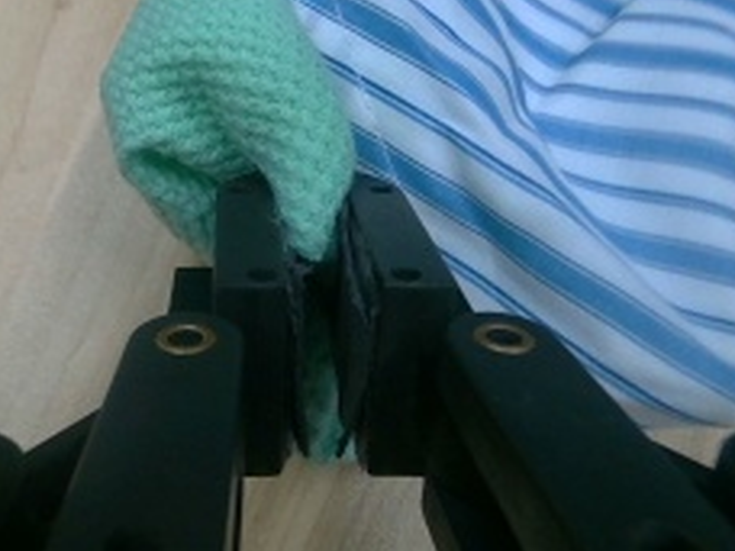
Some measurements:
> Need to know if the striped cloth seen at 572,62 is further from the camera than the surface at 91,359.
Yes
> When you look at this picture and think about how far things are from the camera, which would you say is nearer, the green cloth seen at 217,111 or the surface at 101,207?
green cloth seen at 217,111
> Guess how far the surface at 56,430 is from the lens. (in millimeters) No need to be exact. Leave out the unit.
112
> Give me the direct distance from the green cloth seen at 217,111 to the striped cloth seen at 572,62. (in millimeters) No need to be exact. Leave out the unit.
73
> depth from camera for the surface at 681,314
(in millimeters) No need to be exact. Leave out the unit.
112
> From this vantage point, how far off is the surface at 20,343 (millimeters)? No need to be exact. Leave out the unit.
116
